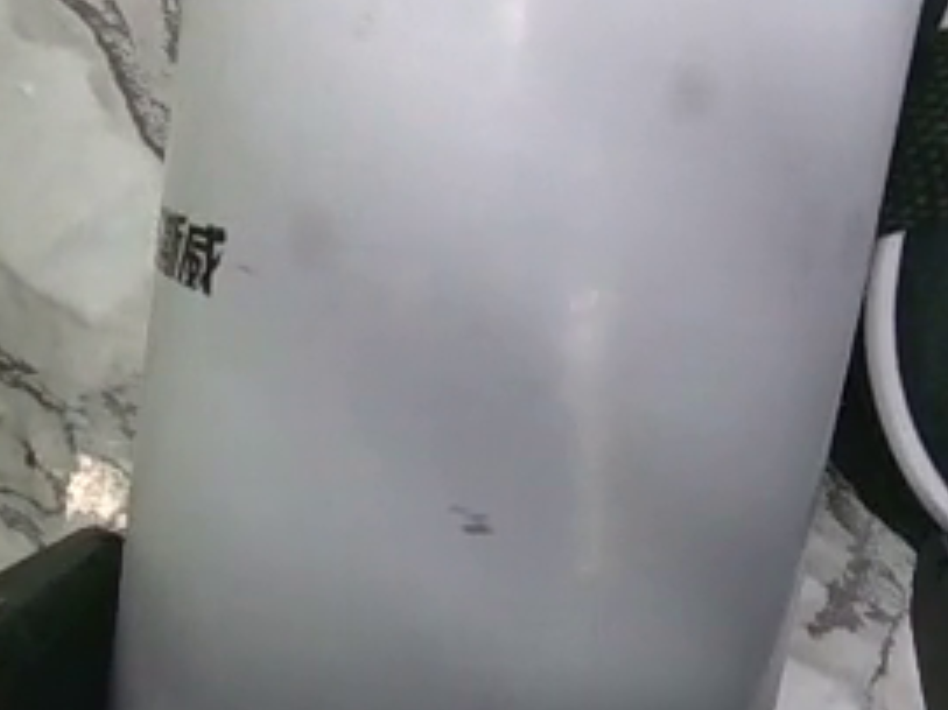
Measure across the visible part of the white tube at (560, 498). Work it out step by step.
Real size ≈ 5.8 cm
Edge pixels: (137, 455), (805, 523)
Size in pixels = sqrt((805 - 137)^2 + (523 - 455)^2) = 671 px
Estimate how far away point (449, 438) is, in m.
0.104
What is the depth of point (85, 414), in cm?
16.7
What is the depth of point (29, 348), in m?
0.165
